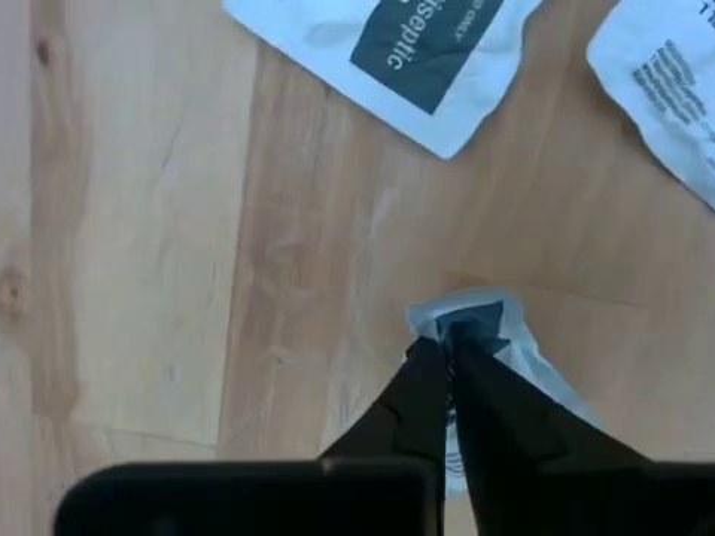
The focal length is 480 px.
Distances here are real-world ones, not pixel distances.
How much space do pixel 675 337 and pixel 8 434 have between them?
0.490ft

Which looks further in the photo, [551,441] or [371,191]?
[371,191]

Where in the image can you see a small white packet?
(495, 331)

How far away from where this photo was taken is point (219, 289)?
103 mm

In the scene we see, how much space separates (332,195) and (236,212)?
0.02 meters

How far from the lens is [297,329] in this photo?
0.338 ft

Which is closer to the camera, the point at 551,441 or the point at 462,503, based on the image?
the point at 551,441

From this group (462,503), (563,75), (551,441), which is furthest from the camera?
(462,503)

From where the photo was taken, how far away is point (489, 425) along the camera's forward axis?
0.07 m

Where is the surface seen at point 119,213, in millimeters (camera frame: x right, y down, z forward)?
(-48, -11, 102)

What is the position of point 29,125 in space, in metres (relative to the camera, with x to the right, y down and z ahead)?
(-0.064, -0.028, 0.100)

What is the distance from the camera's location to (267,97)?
0.09 meters

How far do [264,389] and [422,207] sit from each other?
5.2 centimetres

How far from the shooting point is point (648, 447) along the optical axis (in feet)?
0.33

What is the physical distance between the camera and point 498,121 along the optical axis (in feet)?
0.29

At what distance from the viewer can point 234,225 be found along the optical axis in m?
0.10

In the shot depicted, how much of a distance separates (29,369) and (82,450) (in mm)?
22

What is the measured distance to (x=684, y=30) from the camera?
3.09 inches
